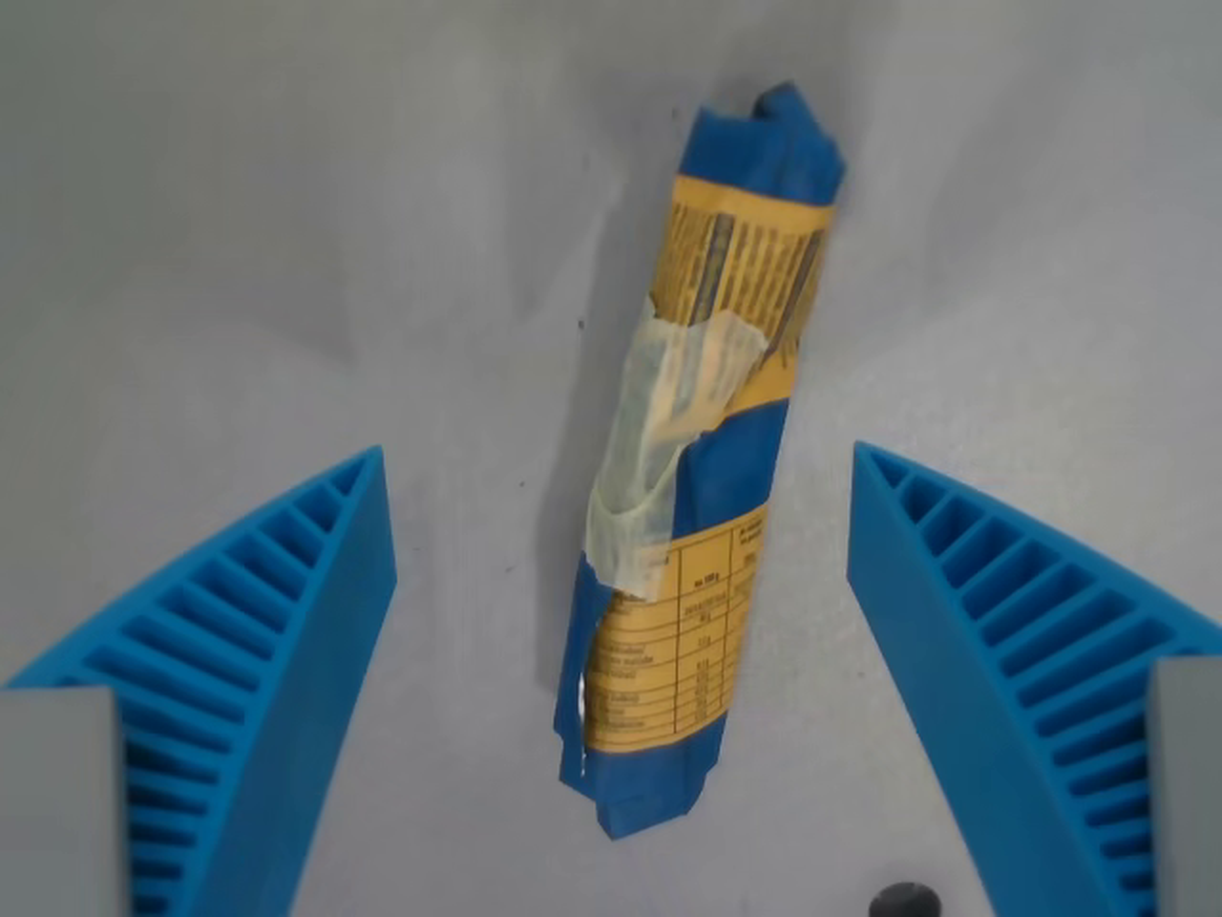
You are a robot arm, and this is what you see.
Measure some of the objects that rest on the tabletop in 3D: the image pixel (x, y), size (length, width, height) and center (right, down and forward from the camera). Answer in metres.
1. blue and yellow wrapper: [676, 526]; [0.149, 0.036, 0.035]; [0.016, 0.005, 0.231] m

